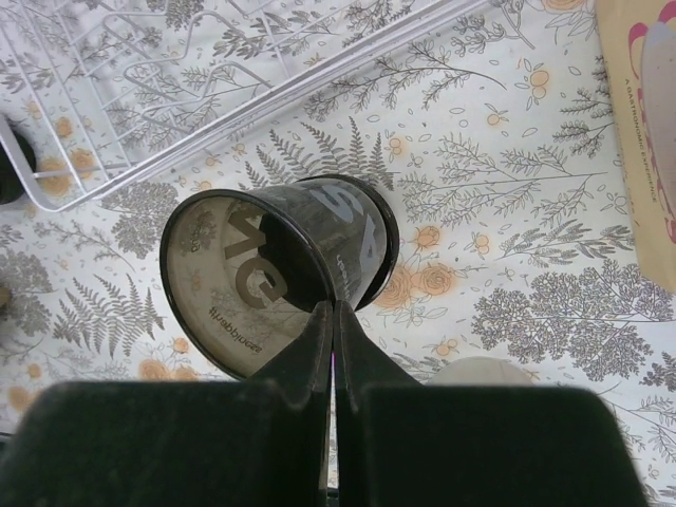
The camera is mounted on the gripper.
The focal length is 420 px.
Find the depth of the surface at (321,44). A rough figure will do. approximately 34 centimeters
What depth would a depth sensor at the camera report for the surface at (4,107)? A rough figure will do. approximately 42 centimeters
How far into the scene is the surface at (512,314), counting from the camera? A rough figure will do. approximately 36 centimeters
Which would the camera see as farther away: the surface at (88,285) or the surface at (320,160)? the surface at (88,285)
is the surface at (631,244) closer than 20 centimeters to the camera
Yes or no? no
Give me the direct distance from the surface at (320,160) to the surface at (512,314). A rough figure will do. approximately 21 centimeters
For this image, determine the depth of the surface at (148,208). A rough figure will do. approximately 42 centimeters
